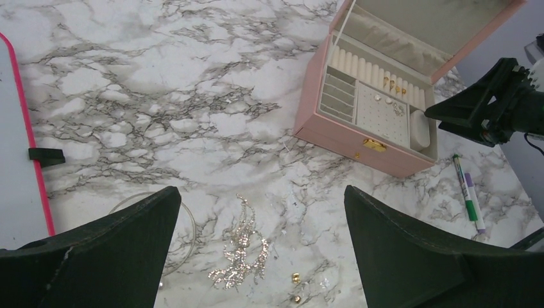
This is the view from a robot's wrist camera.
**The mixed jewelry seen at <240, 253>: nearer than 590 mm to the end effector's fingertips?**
yes

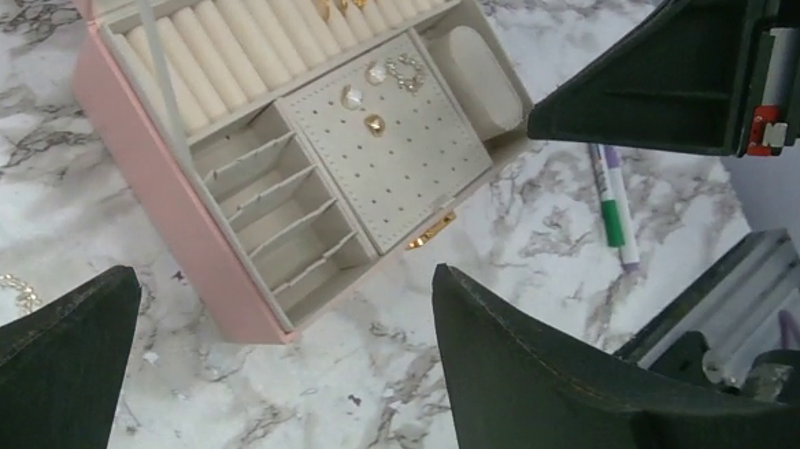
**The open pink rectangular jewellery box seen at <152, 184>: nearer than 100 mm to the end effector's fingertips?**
no

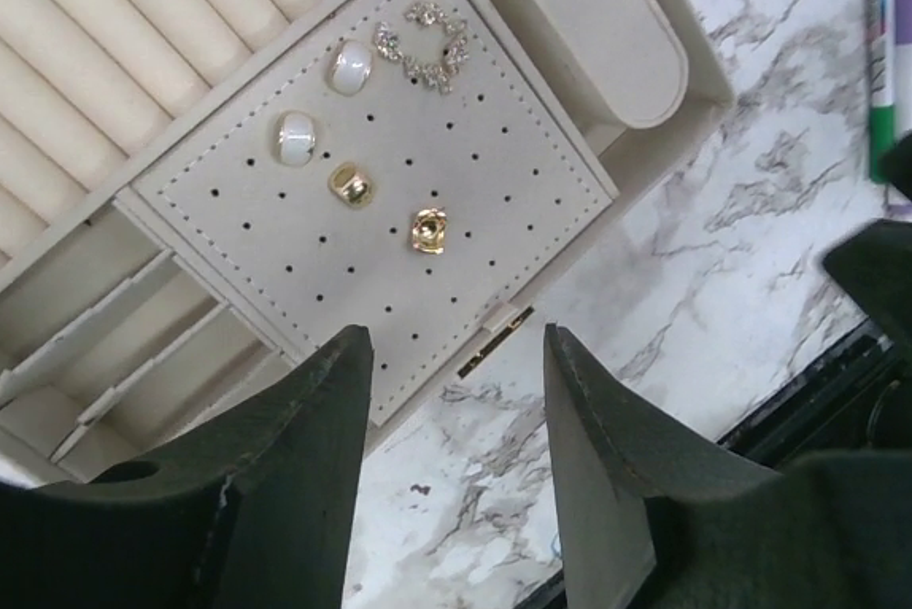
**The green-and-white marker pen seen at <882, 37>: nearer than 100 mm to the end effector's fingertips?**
no

